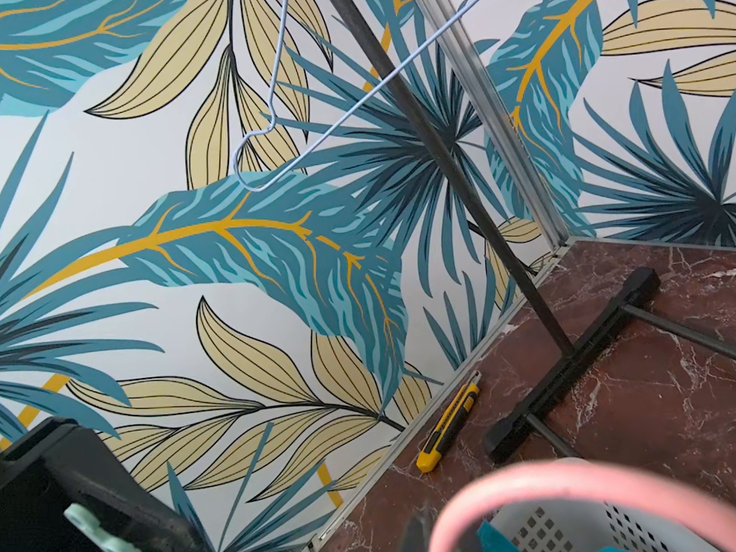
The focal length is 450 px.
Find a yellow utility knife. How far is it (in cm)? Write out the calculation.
Position in the image: (447, 421)
Edge pixels: (421, 470), (481, 375)
Apparent span = √((481 − 421)² + (470 − 375)²) = 112 px
Actual span ≈ 15.4 cm
Distance from the camera = focal length × actual span ÷ apparent span = 450 × 15.4 ÷ 112 = 61.9 cm
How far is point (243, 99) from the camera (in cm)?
59.9
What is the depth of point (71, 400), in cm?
55.0
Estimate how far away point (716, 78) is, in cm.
49.9
